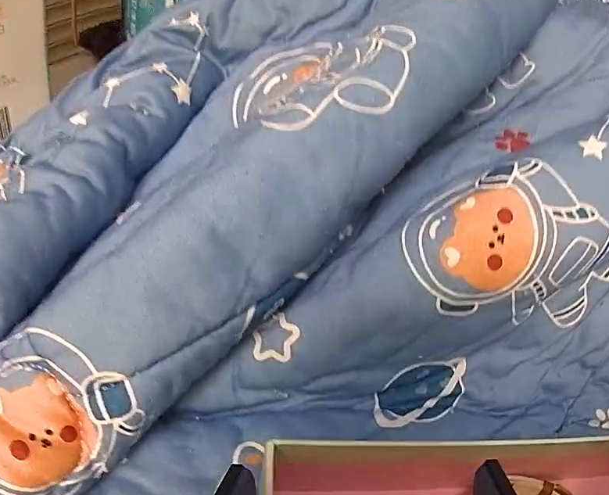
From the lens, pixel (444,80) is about 7.6 in away.
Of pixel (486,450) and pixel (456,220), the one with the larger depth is pixel (456,220).
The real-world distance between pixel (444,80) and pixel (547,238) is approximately 3.2 in.
